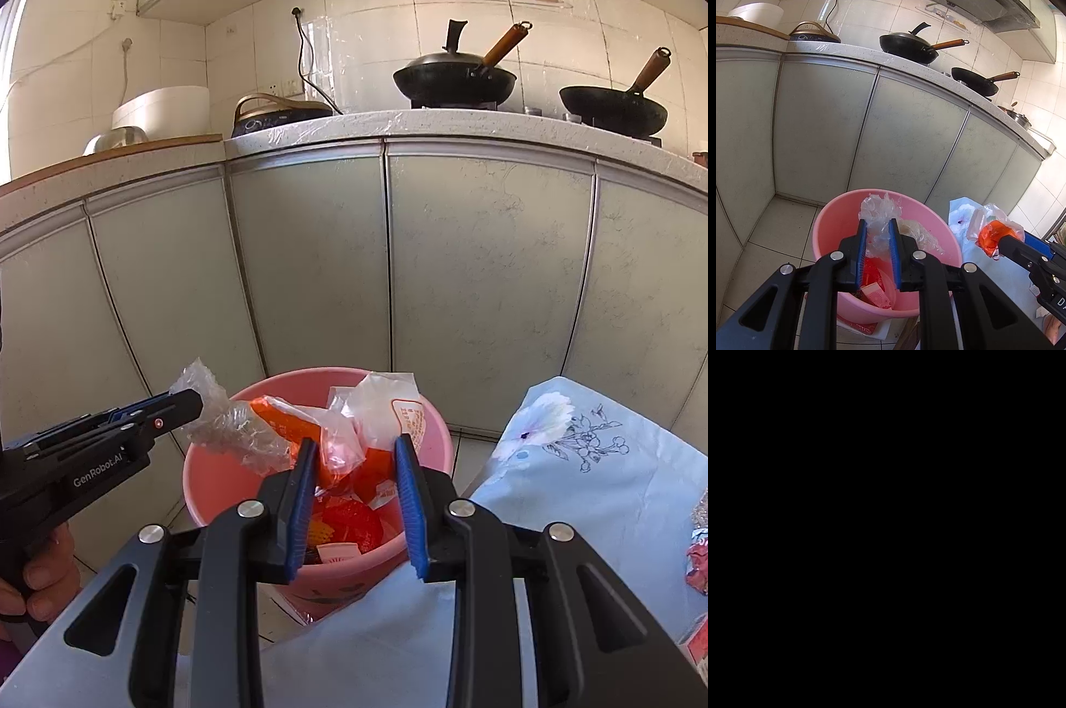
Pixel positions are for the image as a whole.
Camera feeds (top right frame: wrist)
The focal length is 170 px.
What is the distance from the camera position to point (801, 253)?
1.821 feet

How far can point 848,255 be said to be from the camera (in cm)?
8.0

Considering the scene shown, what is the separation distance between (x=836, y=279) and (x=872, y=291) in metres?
0.294

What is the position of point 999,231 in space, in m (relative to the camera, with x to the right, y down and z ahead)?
(0.094, 0.047, 0.115)

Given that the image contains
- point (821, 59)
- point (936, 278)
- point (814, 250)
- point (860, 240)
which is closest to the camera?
point (936, 278)

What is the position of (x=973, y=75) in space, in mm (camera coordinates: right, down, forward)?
(454, -539, 699)

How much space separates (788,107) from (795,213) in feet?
1.636

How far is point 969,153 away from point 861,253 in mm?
750

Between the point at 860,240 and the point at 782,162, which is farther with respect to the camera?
the point at 782,162

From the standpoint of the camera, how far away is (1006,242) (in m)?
0.109

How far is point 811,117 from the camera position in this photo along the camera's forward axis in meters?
0.556

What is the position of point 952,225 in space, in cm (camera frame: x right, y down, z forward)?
(13.9, 11.0, 34.0)

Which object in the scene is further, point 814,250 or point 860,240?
point 814,250

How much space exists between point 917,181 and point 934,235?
0.489 meters

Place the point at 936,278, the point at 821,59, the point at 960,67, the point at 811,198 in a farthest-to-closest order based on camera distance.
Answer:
the point at 960,67 > the point at 811,198 > the point at 821,59 > the point at 936,278

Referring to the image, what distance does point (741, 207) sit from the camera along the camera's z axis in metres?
0.398

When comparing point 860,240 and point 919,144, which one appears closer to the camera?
point 860,240

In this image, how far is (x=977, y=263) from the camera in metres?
0.228

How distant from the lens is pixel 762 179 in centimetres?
55.2

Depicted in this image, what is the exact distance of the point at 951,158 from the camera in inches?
28.19

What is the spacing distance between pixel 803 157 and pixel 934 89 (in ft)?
1.969

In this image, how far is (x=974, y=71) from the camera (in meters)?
0.981

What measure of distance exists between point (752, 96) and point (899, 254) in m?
0.584
